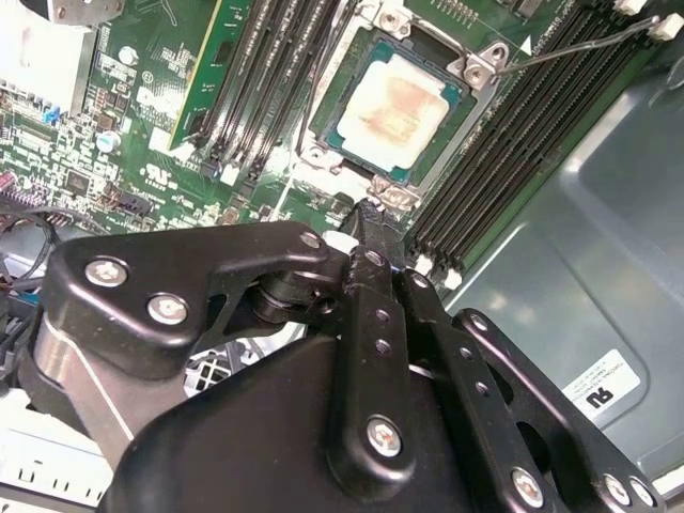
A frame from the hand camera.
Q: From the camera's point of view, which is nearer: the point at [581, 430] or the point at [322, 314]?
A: the point at [581, 430]
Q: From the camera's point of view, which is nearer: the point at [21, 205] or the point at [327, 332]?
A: the point at [327, 332]
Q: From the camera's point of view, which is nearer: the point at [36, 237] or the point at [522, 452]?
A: the point at [522, 452]
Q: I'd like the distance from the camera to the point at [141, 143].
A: 0.218 meters
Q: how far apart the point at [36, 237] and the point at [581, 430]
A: 0.295 meters
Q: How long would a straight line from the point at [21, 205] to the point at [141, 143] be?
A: 0.082 meters
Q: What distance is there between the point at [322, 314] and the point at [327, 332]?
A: 0.017 meters
